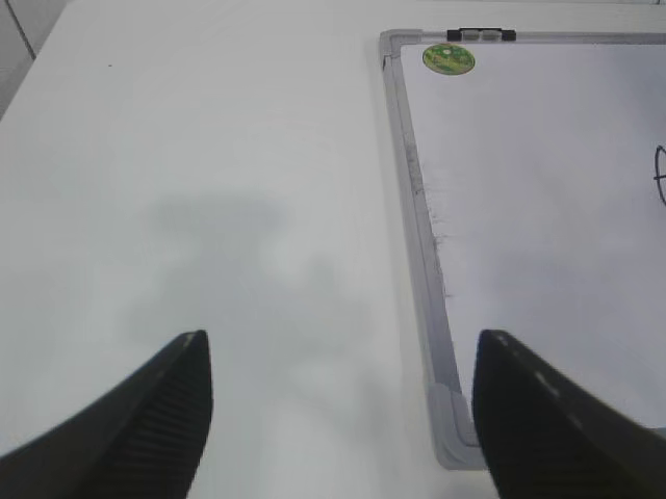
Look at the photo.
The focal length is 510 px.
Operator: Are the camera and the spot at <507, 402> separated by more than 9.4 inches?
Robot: No.
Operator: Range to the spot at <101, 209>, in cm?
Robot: 41.3 centimetres.
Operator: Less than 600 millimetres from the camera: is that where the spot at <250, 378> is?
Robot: Yes.
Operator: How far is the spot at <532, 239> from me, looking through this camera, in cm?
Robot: 40.3 centimetres.
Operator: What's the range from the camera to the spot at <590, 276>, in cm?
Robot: 38.5 centimetres.
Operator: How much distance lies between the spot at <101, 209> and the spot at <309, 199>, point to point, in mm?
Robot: 167 millimetres.
